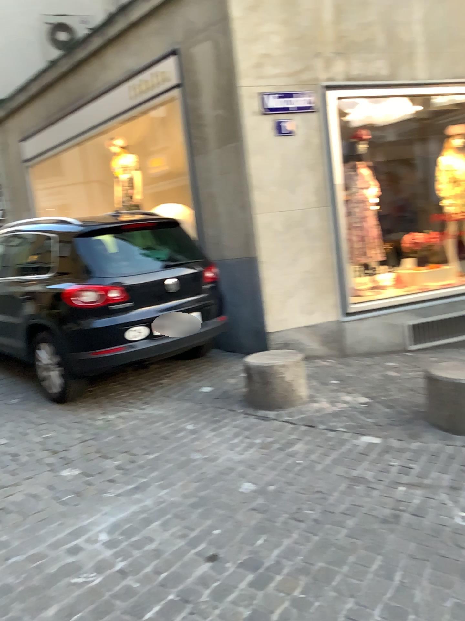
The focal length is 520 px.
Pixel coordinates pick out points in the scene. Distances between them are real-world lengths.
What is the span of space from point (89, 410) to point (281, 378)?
1655 mm

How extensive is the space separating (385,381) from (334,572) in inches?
106

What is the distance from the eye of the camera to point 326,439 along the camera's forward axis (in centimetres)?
355

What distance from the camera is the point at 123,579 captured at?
2189 millimetres

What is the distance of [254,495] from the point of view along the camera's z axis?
2.86m

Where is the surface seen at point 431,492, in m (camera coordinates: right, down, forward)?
(1.08, 1.02, 2.80)

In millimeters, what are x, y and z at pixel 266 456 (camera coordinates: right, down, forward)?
(227, 985, 3338)

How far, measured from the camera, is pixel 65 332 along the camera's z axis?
4426mm

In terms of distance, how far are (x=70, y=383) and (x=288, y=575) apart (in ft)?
9.90

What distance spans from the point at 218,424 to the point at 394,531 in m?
1.70

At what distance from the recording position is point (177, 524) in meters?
2.61

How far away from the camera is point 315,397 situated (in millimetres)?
4359

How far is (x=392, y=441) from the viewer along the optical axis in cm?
344

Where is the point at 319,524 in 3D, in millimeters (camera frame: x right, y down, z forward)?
(437, 1089, 2553)

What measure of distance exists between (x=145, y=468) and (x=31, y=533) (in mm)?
814

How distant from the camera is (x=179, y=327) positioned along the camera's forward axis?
4680 millimetres

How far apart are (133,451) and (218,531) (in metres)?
1.14

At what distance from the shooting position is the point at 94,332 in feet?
14.4
